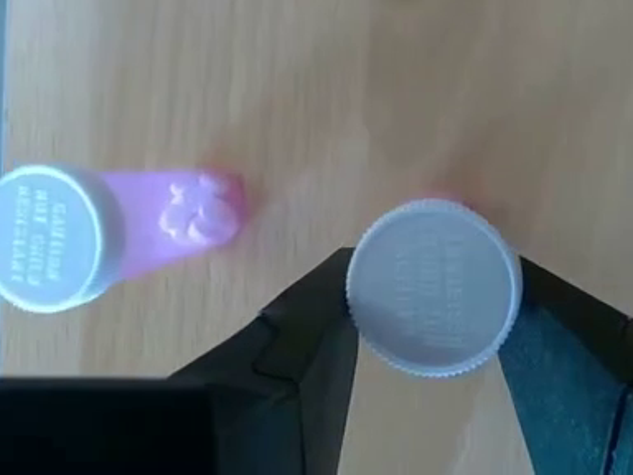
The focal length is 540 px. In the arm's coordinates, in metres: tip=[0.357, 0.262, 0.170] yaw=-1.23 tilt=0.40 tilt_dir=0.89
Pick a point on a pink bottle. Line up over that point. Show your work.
Pink bottle: at (432, 287)
Where the gripper would land: (435, 275)
Error right in the image ≈ 0.003 m
Error up in the image ≈ 0.003 m
Image right, in the arm's axes = (cos(yaw), sin(yaw)) = (cos(-1.23), sin(-1.23)) = (0.334, -0.942)
Image up, in the arm's axes = (-sin(yaw), cos(yaw)) = (0.942, 0.334)
Move = error right × image right + error up × image up = 0.003 × (0.334, -0.942) + 0.003 × (0.942, 0.334) = (0.004, -0.002) m
Target = tip + move = (0.357, 0.262) + (0.004, -0.002) = (0.361, 0.260) m
Distance to move = √(0.004² + (-0.002)²) = 0.004 m
Lined up before the move (within 0.02 m)? 0.004 < 0.02, so yes
